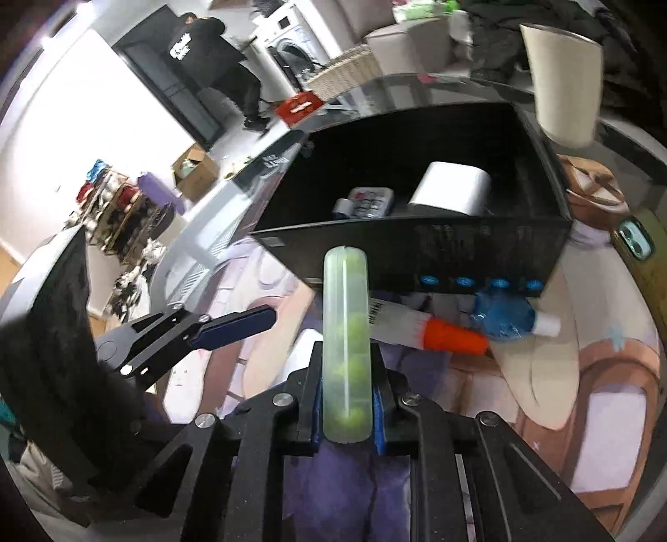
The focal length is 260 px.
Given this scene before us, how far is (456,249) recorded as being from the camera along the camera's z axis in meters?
0.105

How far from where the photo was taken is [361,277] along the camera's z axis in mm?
109

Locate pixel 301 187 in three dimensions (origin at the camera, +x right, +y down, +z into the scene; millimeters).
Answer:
(-33, -77, 183)

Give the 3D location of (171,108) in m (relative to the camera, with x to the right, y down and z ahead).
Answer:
(-1.860, -1.937, 1.742)

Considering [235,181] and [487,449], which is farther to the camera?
[235,181]

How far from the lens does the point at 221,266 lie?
10.91 inches

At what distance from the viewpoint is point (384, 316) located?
145 millimetres

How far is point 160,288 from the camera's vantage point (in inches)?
15.59

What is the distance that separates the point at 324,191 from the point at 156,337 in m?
0.171

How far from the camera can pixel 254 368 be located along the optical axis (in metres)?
0.189

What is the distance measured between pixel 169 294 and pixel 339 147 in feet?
1.286

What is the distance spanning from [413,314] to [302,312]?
0.090 m

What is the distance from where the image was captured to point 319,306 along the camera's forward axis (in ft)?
0.624

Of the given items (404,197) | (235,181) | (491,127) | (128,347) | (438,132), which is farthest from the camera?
(235,181)

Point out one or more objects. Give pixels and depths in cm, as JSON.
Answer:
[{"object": "orange-capped tube", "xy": [421, 332], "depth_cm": 12.9}, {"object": "translucent earplug case", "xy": [346, 334], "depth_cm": 10.1}, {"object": "white block", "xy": [452, 192], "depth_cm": 12.8}, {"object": "blue bottle", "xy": [505, 313], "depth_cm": 11.9}, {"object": "remote control", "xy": [367, 202], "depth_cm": 20.6}, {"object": "black box", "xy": [417, 254], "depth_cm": 11.8}]

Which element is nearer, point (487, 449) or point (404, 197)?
point (487, 449)

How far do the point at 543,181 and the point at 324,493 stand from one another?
215 mm

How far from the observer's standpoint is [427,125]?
0.152m
